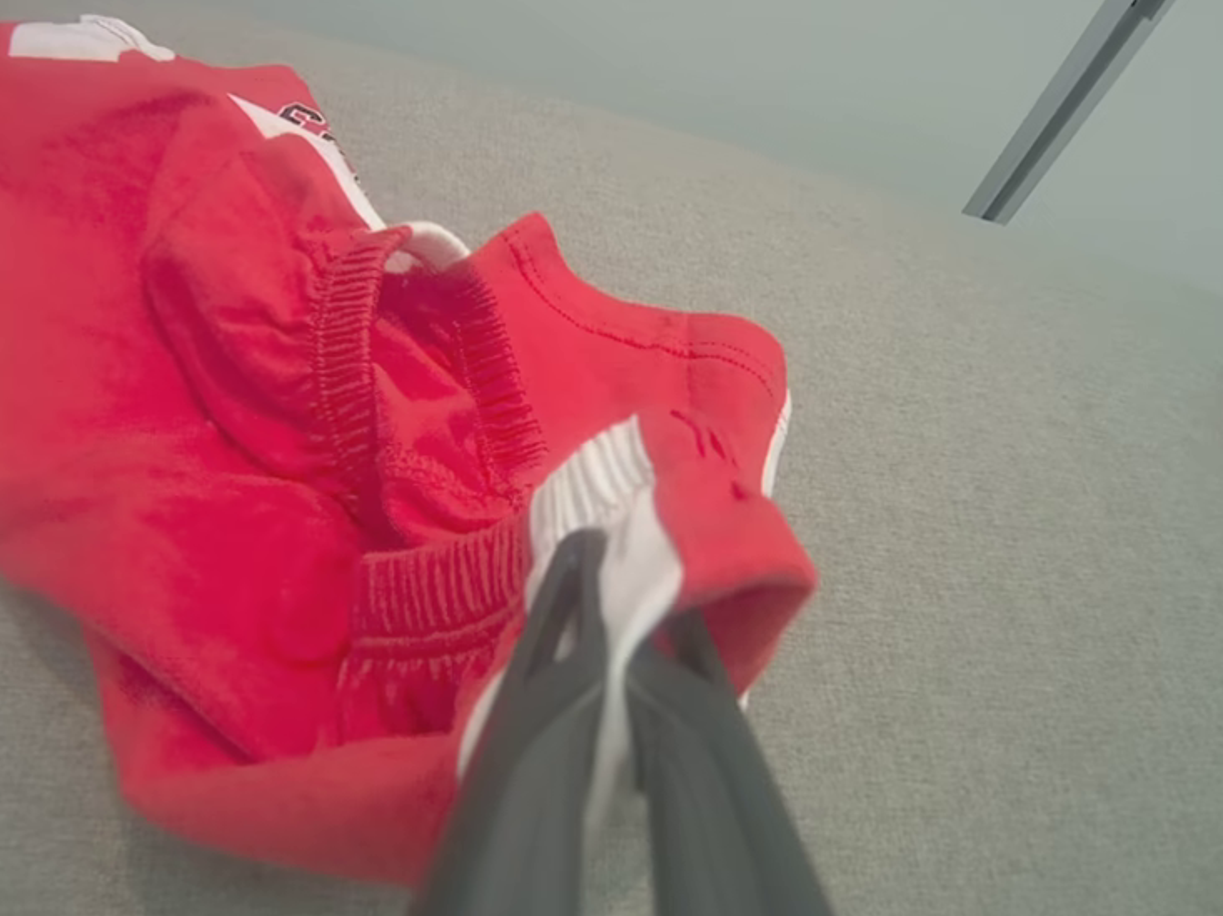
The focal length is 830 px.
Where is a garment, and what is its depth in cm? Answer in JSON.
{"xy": [274, 396], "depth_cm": 20.2}
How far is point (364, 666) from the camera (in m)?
0.170
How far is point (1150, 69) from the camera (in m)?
0.775
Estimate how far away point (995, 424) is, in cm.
34.3
